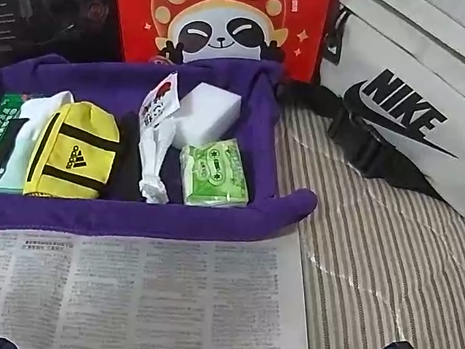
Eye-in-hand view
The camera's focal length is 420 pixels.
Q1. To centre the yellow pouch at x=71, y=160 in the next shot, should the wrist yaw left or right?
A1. Left.

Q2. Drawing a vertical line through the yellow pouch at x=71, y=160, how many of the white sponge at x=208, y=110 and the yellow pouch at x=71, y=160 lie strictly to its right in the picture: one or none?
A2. One.

